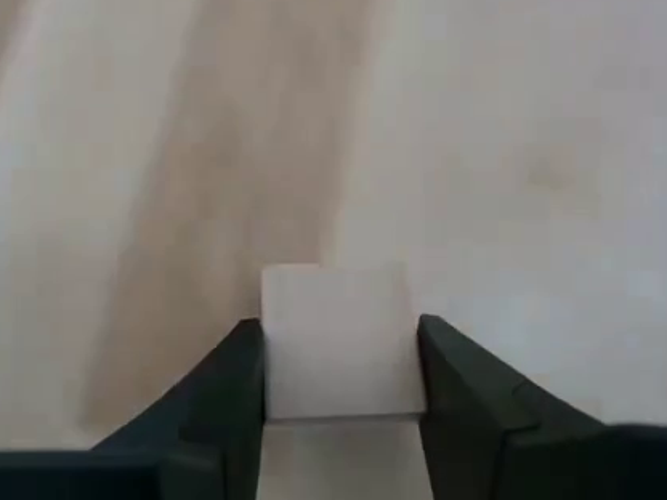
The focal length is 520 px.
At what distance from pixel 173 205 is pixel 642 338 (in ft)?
0.355

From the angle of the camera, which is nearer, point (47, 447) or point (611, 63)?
point (47, 447)

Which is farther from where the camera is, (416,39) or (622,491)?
(416,39)

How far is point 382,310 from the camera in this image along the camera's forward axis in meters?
0.101

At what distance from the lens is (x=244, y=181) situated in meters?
0.119

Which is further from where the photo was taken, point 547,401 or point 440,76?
point 440,76

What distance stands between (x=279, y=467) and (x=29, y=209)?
0.078m

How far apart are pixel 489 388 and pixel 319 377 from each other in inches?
1.15

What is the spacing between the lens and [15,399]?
0.101 m

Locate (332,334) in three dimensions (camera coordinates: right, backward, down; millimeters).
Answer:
(0, -97, 16)

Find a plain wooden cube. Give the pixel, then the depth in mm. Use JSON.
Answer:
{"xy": [340, 343], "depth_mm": 96}

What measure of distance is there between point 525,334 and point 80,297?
0.097 metres

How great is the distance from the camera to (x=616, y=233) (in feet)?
0.419

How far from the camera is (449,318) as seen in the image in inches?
4.63

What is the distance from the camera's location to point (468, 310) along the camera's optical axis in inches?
4.67

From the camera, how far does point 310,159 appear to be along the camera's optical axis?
0.122 m

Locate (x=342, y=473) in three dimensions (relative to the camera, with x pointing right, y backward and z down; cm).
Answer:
(0.2, -10.7, 4.6)

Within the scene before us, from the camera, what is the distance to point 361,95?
0.128 meters
